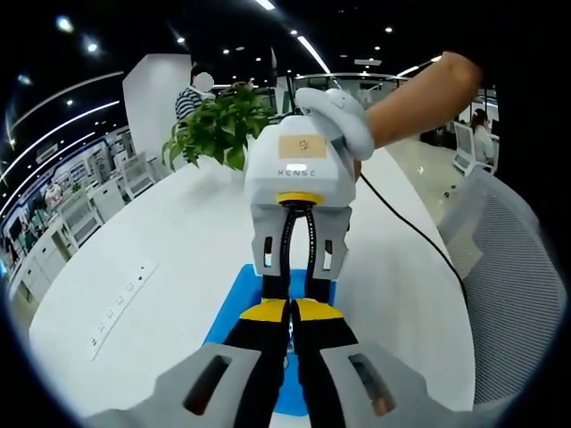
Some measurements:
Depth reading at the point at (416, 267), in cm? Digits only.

24.9

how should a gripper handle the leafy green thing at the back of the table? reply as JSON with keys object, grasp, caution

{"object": "green leafy plant", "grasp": "hold it low at the base or pot, not by the leaves", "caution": "move slowly, keep it upright and avoid crushing the leaves"}

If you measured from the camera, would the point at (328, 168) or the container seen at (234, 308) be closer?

point at (328, 168)

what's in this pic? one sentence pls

A wrist-style fisheye view of a white table in an office, with a gloved hand holding a white and black gripper device over a blue object and a leafy green plant behind it.

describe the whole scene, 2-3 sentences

A white table fills most of the fisheye view, with a blue flat object in the middle, a white strip with small dark marks on the left and a green plant at the back. A person's arm in a light glove reaches in from the right, holding a white gripper device with yellow and black parts. Behind it is an office with a dark ceiling, strip lights, desks, chairs and a few people.

